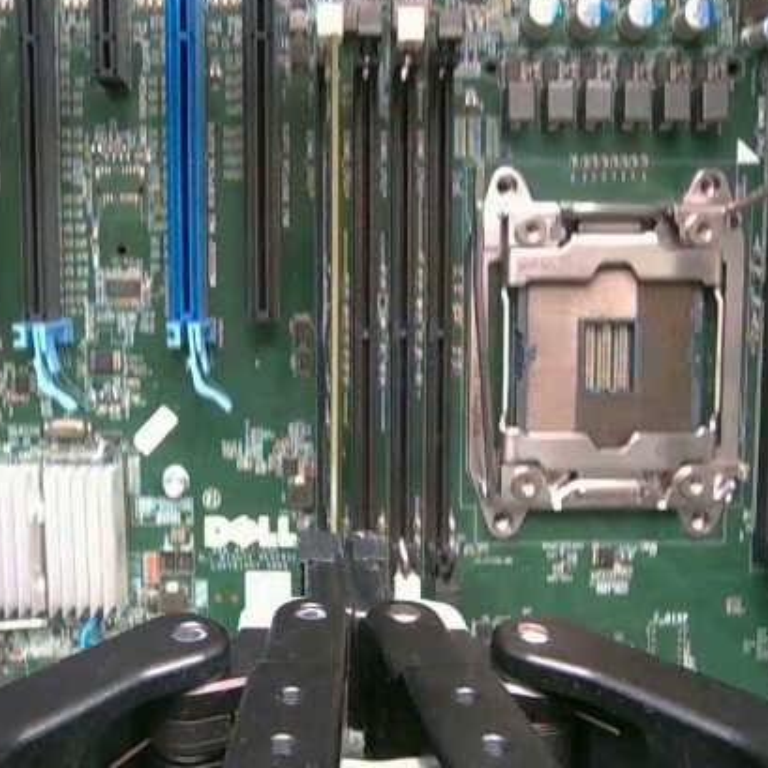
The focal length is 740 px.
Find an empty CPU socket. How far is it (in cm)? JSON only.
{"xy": [616, 350], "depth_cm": 20.6}
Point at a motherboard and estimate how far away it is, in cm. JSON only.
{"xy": [134, 205], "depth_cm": 20.8}
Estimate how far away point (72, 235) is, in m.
0.210
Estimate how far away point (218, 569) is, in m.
0.214
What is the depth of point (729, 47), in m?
0.203
